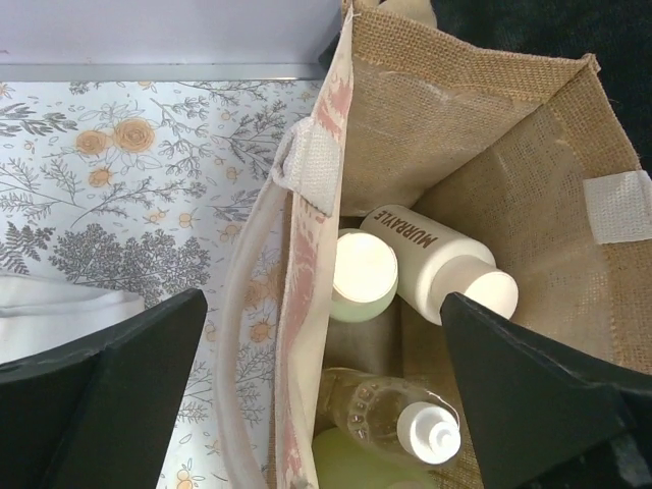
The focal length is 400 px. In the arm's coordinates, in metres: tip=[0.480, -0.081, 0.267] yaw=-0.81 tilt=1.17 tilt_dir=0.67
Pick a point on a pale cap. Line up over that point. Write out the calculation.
Pale cap: at (363, 276)
Where the gripper would land: (304, 312)
Gap right in the picture: about 0.047 m
Gap up in the picture: about 0.032 m
Picture right, in the arm's axes = (cos(yaw), sin(yaw)) = (cos(-0.81), sin(-0.81)) = (0.689, -0.724)
Picture up, in the arm's axes = (-sin(yaw), cos(yaw)) = (0.724, 0.689)
Move = gap right * picture right + gap up * picture up = 0.047 * (0.689, -0.724) + 0.032 * (0.724, 0.689) = (0.056, -0.012) m
Target = tip + move = (0.480, -0.081) + (0.056, -0.012) = (0.536, -0.093) m
Length of the move = sqrt(0.056^2 + (-0.012)^2) = 0.057 m
Lined up already (within 0.02 m)? 0.057 >= 0.02, so no
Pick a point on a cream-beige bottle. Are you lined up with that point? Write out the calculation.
Cream-beige bottle: at (436, 256)
Where the gripper would land: (304, 312)
Gap right in the picture: about 0.104 m
Gap up in the picture: about 0.051 m
Picture right, in the arm's axes = (cos(yaw), sin(yaw)) = (cos(-0.81), sin(-0.81)) = (0.689, -0.724)
Picture up, in the arm's axes = (-sin(yaw), cos(yaw)) = (0.724, 0.689)
Move = gap right * picture right + gap up * picture up = 0.104 * (0.689, -0.724) + 0.051 * (0.724, 0.689) = (0.109, -0.040) m
Target = tip + move = (0.480, -0.081) + (0.109, -0.040) = (0.589, -0.121) m
Length of the move = sqrt(0.109^2 + (-0.040)^2) = 0.116 m
Lined up (within 0.02 m)? 0.116 >= 0.02, so no
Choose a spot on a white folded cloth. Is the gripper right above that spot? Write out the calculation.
White folded cloth: at (60, 306)
Where the gripper would land: (304, 312)
Gap right in the picture: about -0.185 m
Gap up in the picture: about 0.027 m
Picture right, in the arm's axes = (cos(yaw), sin(yaw)) = (cos(-0.81), sin(-0.81)) = (0.689, -0.724)
Picture up, in the arm's axes = (-sin(yaw), cos(yaw)) = (0.724, 0.689)
Move = gap right * picture right + gap up * picture up = -0.185 * (0.689, -0.724) + 0.027 * (0.724, 0.689) = (-0.108, 0.153) m
Target = tip + move = (0.480, -0.081) + (-0.108, 0.153) = (0.372, 0.072) m
Length of the move = sqrt((-0.108)^2 + 0.153^2) = 0.187 m
Lined up (within 0.02 m)? 0.187 >= 0.02, so no
